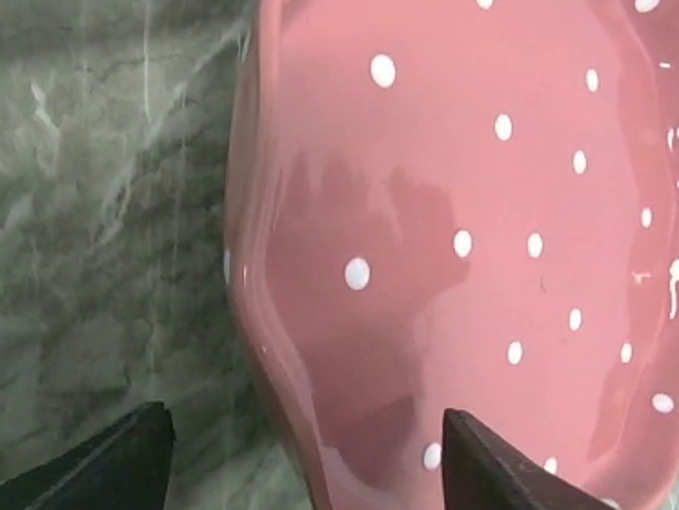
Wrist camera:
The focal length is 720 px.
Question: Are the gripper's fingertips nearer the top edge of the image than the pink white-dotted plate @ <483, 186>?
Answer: no

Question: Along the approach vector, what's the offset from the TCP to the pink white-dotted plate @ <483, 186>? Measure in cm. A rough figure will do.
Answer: 6 centimetres

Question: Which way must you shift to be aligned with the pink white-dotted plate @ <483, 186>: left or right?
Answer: right

